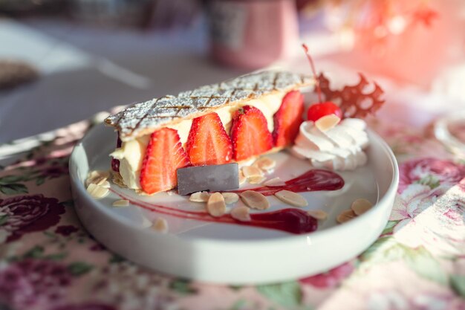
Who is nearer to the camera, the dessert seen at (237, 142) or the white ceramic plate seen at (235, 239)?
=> white ceramic plate
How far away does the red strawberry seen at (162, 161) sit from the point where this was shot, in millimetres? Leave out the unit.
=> 425
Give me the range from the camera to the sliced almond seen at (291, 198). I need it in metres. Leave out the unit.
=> 0.42
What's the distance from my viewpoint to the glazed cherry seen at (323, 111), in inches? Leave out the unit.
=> 19
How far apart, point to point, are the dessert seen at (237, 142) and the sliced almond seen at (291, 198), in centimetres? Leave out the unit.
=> 6
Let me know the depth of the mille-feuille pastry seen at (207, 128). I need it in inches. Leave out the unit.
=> 17
